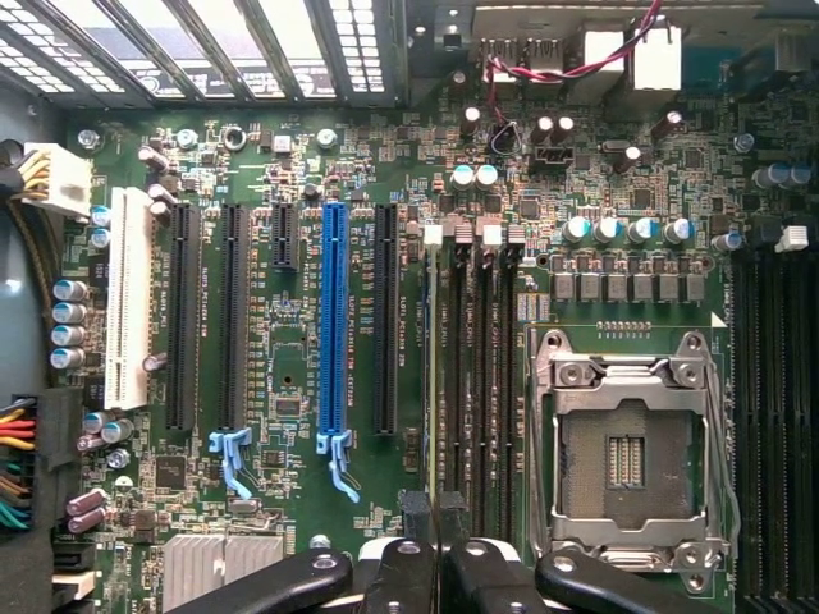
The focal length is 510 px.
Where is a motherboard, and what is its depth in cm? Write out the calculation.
Position in the image: (342, 312)
Endpoints: (56, 352), (732, 349)
Apparent size = √((732 - 56)² + (352 - 349)²) = 676 px
Physical size ≈ 27.4 cm
Distance = focal length × physical size / apparent size = 510 × 27.4 / 676 = 20.7 cm
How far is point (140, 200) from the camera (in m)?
0.200
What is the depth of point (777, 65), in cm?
18.5
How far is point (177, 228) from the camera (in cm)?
20.1
